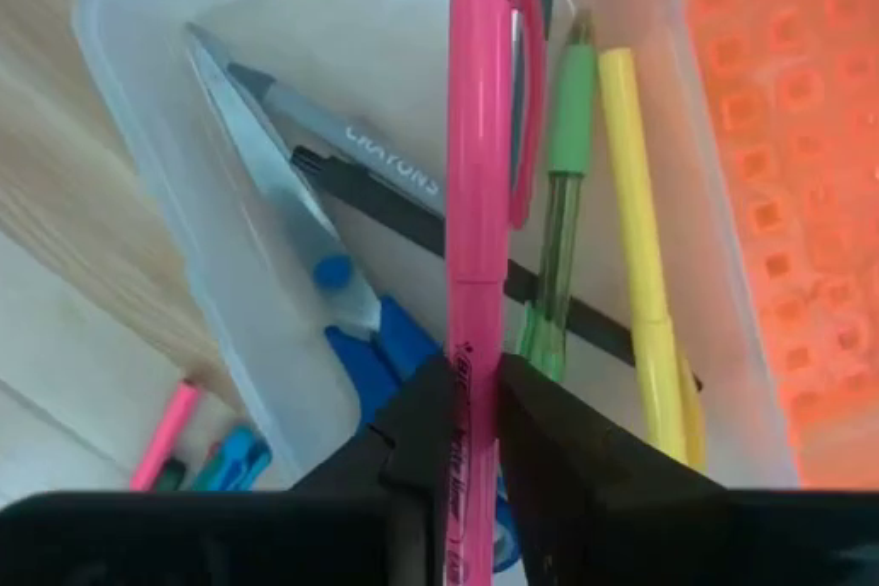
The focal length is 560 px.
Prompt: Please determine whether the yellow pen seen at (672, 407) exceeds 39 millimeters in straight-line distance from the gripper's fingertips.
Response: Yes

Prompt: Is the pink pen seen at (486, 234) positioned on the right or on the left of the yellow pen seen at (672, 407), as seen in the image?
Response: Left

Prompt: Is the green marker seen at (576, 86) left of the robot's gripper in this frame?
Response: No

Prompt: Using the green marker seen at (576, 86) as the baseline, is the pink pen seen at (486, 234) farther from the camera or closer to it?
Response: Closer

